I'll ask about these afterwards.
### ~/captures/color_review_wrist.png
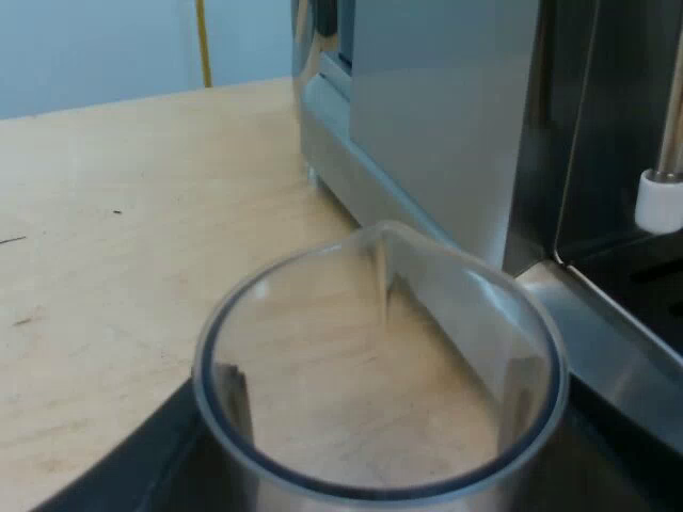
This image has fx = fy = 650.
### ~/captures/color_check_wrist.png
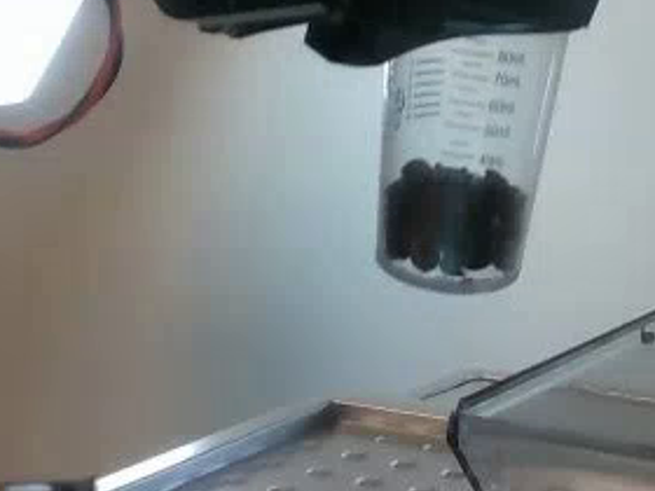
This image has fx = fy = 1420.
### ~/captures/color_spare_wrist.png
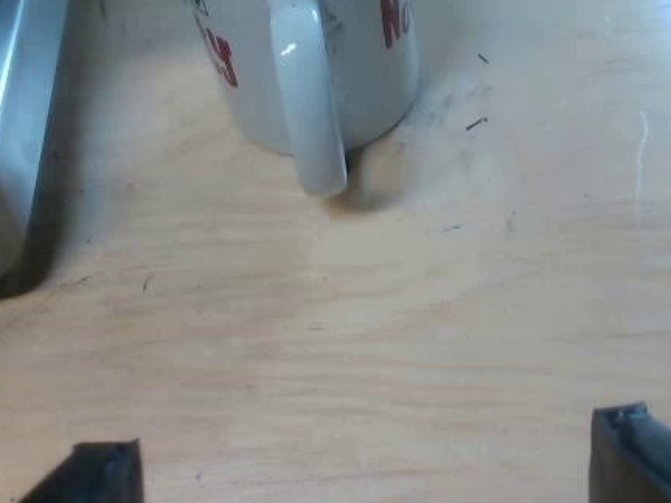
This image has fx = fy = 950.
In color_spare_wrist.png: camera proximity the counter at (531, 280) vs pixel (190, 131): counter at (531, 280)
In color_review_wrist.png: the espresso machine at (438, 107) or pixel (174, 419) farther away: espresso machine at (438, 107)
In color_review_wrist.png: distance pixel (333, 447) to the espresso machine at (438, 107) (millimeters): 117
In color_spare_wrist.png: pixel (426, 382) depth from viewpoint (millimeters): 305
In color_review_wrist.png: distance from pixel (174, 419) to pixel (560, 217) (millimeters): 144
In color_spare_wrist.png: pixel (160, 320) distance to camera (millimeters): 338
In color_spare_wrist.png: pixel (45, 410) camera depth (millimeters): 323
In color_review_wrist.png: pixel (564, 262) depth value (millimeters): 206
